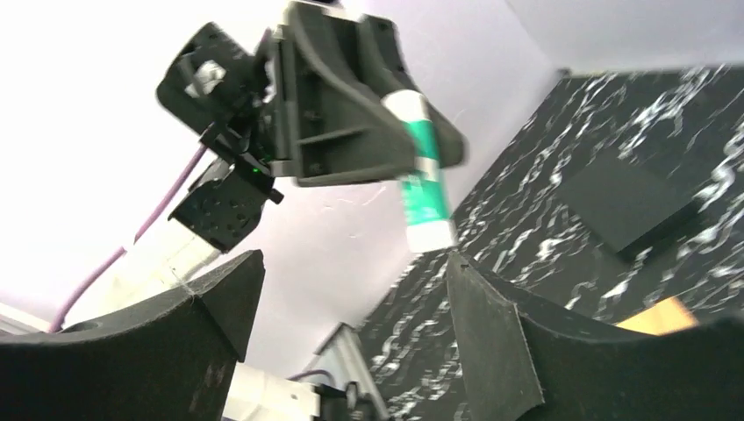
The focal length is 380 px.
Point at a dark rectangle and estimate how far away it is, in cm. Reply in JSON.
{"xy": [631, 208], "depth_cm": 47.7}
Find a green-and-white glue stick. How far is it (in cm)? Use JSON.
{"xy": [432, 232], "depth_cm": 16.8}
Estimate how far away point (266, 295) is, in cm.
78.2
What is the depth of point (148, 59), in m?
0.61
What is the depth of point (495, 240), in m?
0.66
